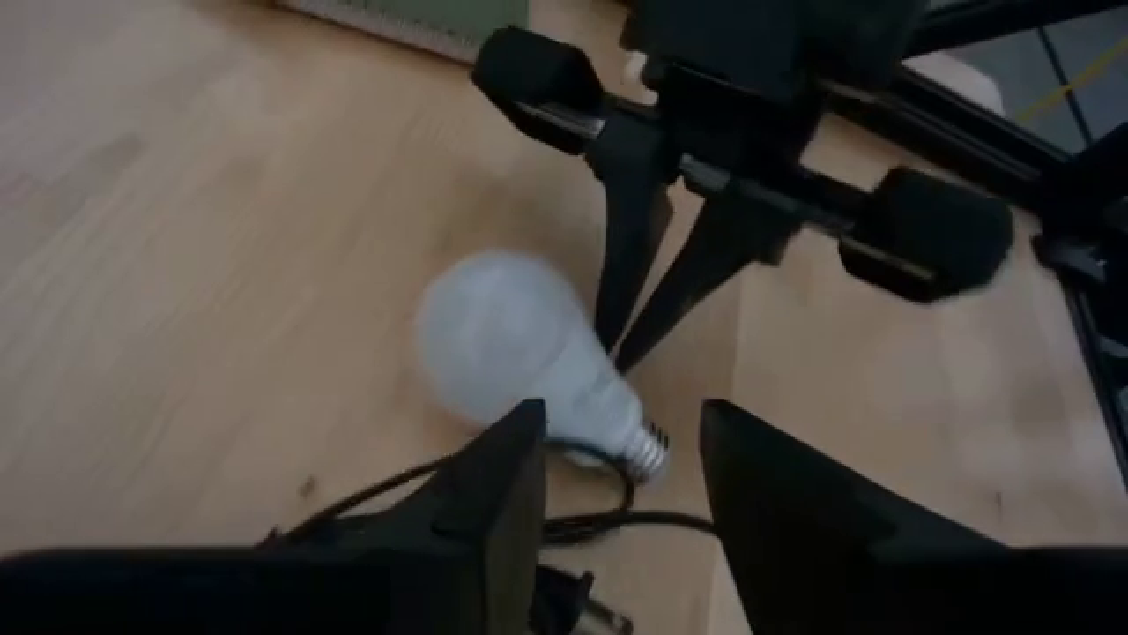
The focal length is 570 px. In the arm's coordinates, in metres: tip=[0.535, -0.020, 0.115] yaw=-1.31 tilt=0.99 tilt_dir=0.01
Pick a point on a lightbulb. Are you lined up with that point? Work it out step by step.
Lightbulb: pixel (506, 343)
Spot straight below the gripper: (487, 545)
Offset right in the picture: about -0.007 m (measured parallel to the ground, though from here the point appears right of the landing spot)
Offset up in the picture: about 0.060 m
Picture right, in the arm's axes = (cos(yaw), sin(yaw)) = (cos(-1.31), sin(-1.31)) = (0.258, -0.966)
Picture up, in the arm's axes = (-sin(yaw), cos(yaw)) = (0.966, 0.258)
Move = offset right * picture right + offset up * picture up = -0.007 * (0.258, -0.966) + 0.060 * (0.966, 0.258) = (0.056, 0.022) m
New position = tip + move = (0.535, -0.020) + (0.056, 0.022) = (0.591, 0.002) m
Length of the move = sqrt(0.056^2 + 0.022^2) = 0.060 m
Lined up (within 0.02 m)? 0.060 >= 0.02, so no
